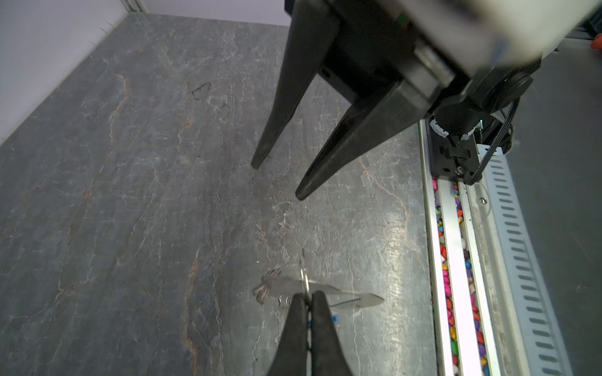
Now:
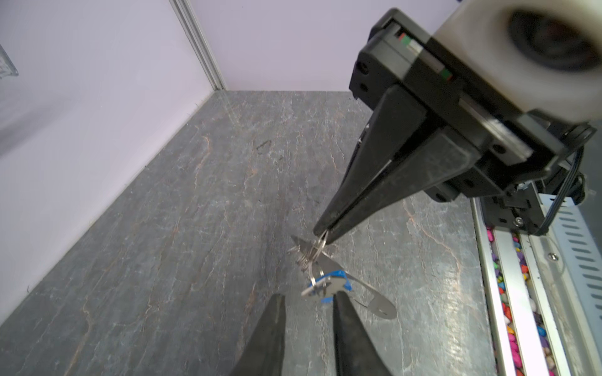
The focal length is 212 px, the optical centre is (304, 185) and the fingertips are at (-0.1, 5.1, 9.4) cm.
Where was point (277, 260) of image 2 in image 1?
[223, 223]
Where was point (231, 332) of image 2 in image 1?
[173, 305]
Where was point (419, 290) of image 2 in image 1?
[370, 241]
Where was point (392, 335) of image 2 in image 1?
[344, 284]
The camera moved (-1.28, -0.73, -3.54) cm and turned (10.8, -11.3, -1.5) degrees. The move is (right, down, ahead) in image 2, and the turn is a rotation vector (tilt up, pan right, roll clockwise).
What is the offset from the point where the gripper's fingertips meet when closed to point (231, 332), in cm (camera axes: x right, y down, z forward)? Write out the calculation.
Match in image 1: (173, 305)
Lens distortion: small
Without the rotation = (173, 305) rotated by (-10.8, 11.3, 1.5) degrees = (209, 345)
Parallax in x = 209 − 231 = -22 px
Pixels from centre = 209 − 304 = -95 px
Depth = (focal length × move right − pixels from centre × move ahead) ÷ parallax = (212 × (-1.28) − (-95) × (-3.54)) ÷ (-22) = (-271.36 − 336.3) ÷ (-22) = -607.66 ÷ (-22) = 27.6 cm
Right of the camera ≈ -9.6 cm
Down from the camera ≈ 18.0 cm
Offset = (right, down, depth) − fingertips = (-9.6, 18.0, 27.6) − (-0.1, 5.1, 9.4) = (-9.5, 12.9, 18.2) cm
Would closing now pinch that exact spot? no
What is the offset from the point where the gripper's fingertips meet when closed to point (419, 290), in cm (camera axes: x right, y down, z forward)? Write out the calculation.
Match in image 1: (370, 241)
Lens distortion: small
Without the rotation = (370, 241) rotated by (-10.8, 11.3, 1.5) degrees = (425, 297)
Parallax in y = 297 − 290 = 7 px, too small to triangulate
Depth ≈ 27.8 cm
Right of the camera ≈ 15.0 cm
Down from the camera ≈ 13.0 cm
Offset = (right, down, depth) − fingertips = (15.0, 13.0, 27.8) − (-0.1, 5.1, 9.4) = (15.1, 7.9, 18.4) cm
Would closing now pinch that exact spot? no
